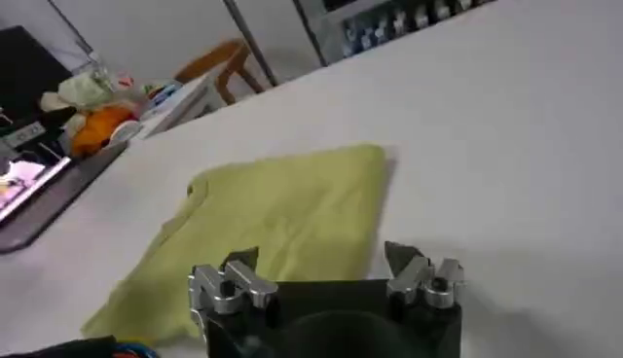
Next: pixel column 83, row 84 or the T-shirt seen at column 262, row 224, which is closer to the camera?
The T-shirt seen at column 262, row 224
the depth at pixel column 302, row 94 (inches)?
Approximately 21.1in
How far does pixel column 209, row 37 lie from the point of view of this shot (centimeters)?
Approximately 203.2cm
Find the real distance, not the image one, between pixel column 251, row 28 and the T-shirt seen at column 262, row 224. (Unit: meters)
Approximately 1.901m
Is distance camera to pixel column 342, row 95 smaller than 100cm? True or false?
True
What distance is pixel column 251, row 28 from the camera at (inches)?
Approximately 75.6in
